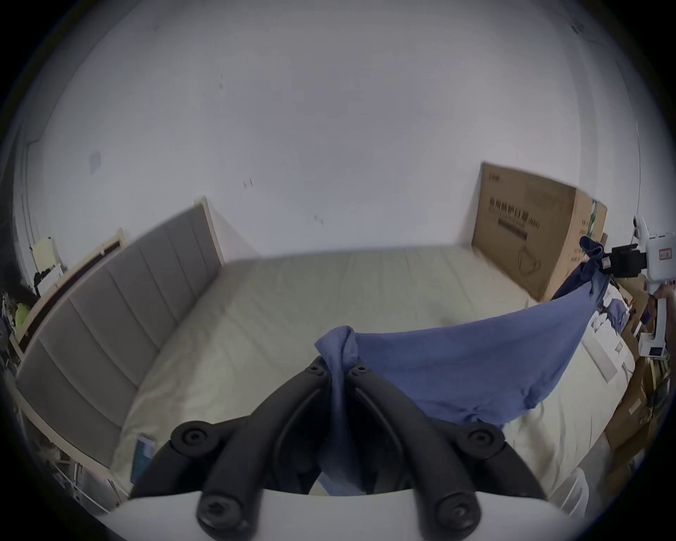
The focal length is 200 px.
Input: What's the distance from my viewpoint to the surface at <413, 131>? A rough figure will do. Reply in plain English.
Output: Somewhere near 762 mm.
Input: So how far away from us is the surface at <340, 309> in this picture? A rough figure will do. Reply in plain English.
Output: 649 mm, roughly.
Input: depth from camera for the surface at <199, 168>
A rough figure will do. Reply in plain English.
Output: Roughly 785 mm from the viewpoint.
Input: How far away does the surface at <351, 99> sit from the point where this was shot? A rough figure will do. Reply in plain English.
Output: Estimated at 683 mm.
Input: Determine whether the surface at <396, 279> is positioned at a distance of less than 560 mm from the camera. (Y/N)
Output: N
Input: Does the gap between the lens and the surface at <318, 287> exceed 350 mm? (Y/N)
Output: Y
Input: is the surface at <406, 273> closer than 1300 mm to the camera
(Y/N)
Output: Y
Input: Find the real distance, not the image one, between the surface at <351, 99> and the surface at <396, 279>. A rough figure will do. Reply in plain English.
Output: That's roughly 827 mm.
